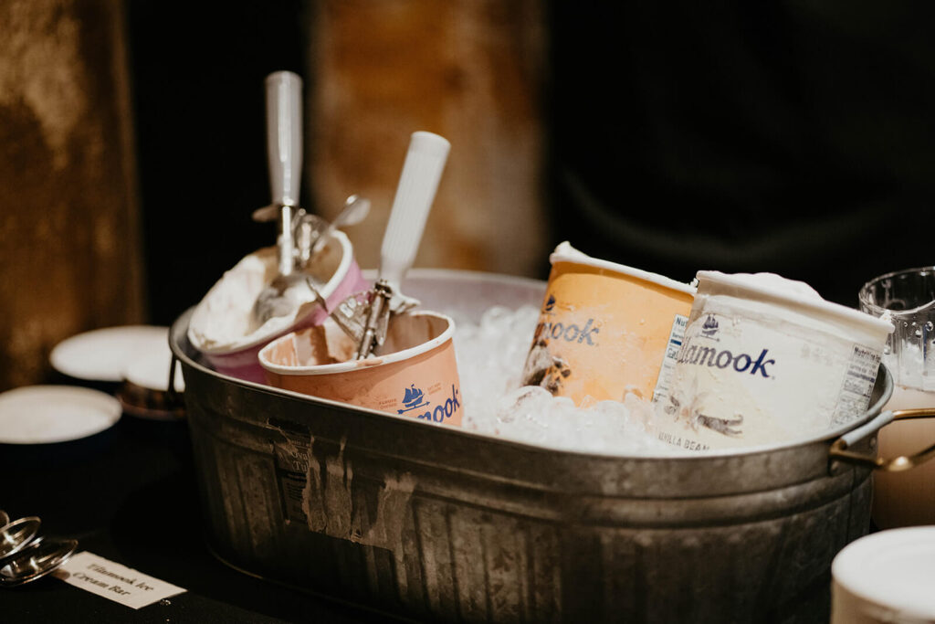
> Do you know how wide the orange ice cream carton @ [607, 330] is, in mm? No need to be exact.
135
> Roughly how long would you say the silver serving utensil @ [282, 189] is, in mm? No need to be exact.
232
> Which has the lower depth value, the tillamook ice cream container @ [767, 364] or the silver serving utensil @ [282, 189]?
tillamook ice cream container
